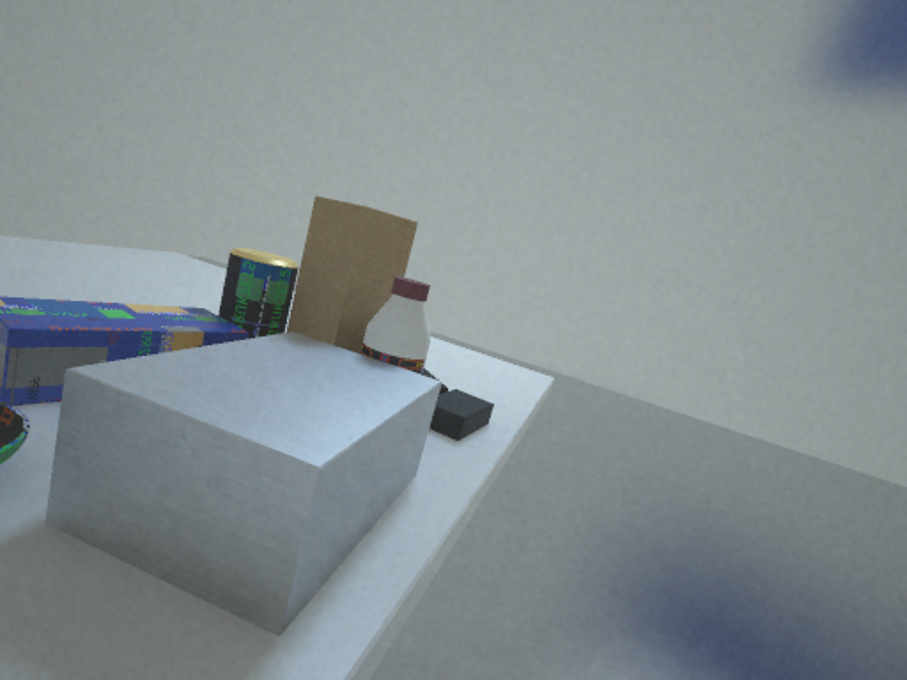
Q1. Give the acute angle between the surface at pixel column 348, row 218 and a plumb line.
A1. 0°

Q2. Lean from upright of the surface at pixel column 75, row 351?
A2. 0°

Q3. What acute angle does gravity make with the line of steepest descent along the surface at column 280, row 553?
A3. 0°

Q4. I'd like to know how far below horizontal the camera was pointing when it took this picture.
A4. 10°

